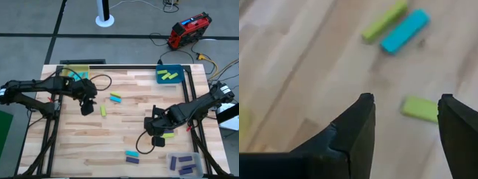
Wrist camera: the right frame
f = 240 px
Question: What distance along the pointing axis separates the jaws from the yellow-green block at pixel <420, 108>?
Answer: 17 cm

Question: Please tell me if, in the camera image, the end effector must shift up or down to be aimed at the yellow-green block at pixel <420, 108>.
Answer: down

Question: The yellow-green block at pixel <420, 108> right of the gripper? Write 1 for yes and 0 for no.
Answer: 1

